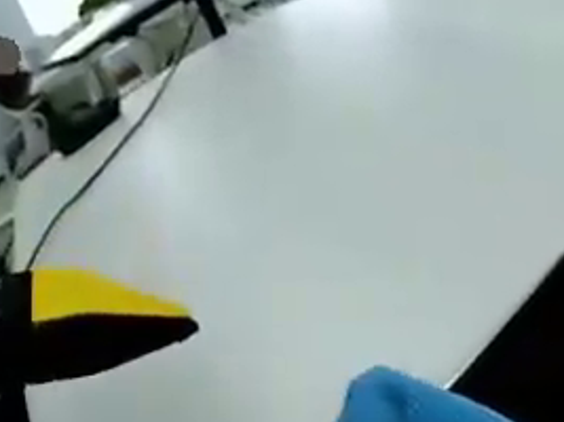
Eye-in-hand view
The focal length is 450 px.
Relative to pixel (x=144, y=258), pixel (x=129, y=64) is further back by 273.1 cm.
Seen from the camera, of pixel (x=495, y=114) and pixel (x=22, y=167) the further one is pixel (x=22, y=167).
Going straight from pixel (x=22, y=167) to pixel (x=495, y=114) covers 248.5 cm.
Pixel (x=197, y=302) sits 22.7 cm from the camera.
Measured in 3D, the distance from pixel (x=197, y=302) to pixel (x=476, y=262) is 13.9 cm.
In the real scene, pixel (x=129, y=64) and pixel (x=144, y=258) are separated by 312.8 cm, point to point.
